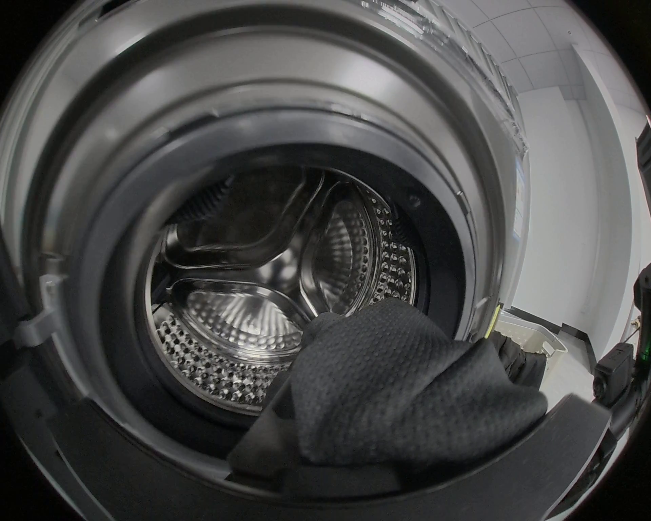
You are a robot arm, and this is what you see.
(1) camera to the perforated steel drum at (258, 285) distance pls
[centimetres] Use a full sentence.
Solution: The z-distance from the camera to the perforated steel drum at (258, 285) is 35.6 cm.
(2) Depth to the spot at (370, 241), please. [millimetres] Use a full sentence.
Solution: The spot at (370, 241) has a depth from the camera of 446 mm.
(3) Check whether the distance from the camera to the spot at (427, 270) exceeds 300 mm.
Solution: No
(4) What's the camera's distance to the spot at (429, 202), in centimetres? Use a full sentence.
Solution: The depth of the spot at (429, 202) is 10.5 cm.
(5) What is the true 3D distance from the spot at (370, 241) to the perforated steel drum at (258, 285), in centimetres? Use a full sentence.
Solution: Between the spot at (370, 241) and the perforated steel drum at (258, 285), the distance is 29.1 cm.
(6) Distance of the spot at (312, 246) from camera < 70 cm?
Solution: Yes
